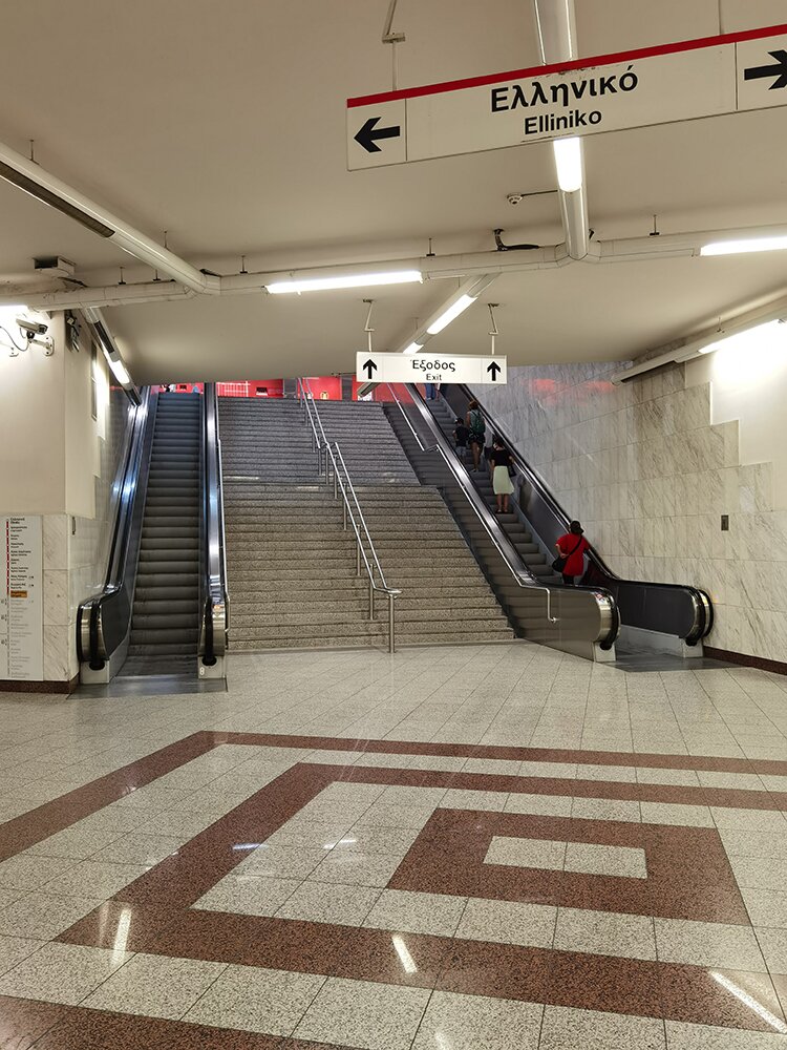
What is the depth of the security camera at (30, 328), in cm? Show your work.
Edges: (15, 321), (48, 330)
Physical span ≈ 30.3 cm
Span in the image = √((48 - 15)² + (330 - 321)²) = 34 px
Focal length ≈ 820 px
Depth = focal length · physical span / span in the image = 820 · 30.3 / 34 = 730.8 cm
